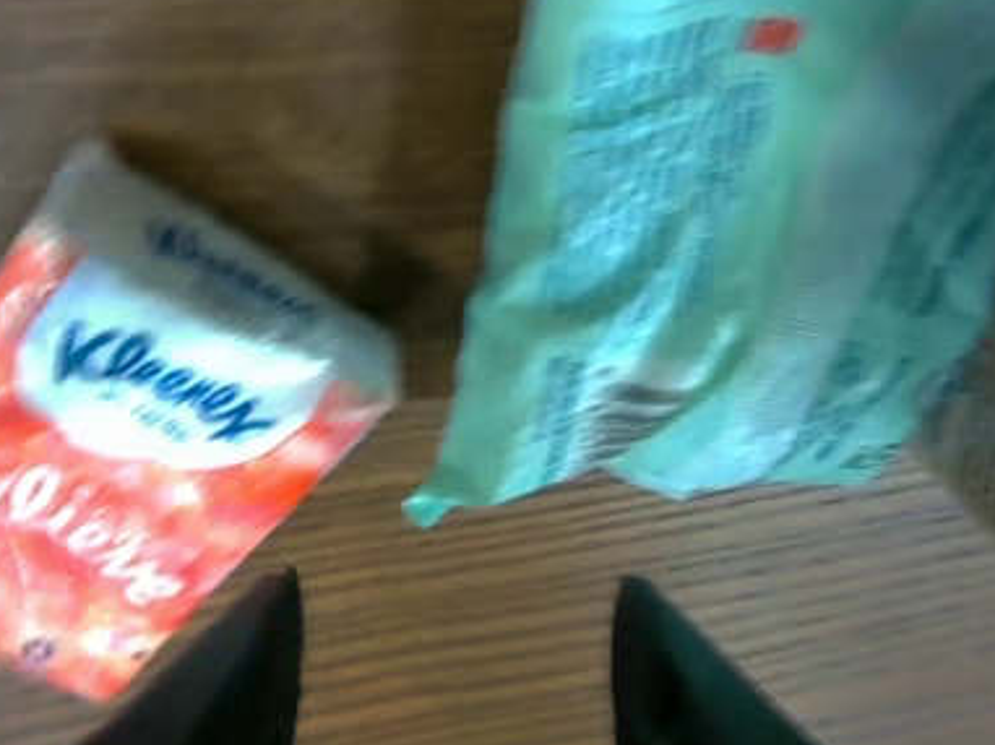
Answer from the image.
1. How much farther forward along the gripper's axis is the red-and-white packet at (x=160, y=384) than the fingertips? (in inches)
0.8 in.
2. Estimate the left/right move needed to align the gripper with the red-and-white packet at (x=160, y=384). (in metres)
Left by 0.037 m.
